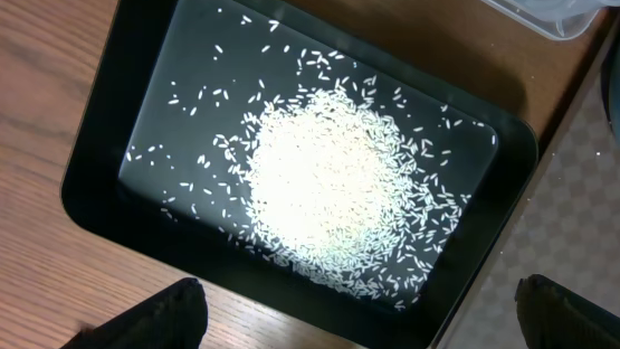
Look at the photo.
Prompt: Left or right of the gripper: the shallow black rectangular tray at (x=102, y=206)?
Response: left

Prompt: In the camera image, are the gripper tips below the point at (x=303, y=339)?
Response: no

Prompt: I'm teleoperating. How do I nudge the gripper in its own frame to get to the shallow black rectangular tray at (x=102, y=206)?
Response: 18.4 cm left, 6.7 cm down, 14.8 cm forward

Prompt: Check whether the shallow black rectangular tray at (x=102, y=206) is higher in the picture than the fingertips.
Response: yes

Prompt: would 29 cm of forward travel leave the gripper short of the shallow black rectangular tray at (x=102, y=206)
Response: no

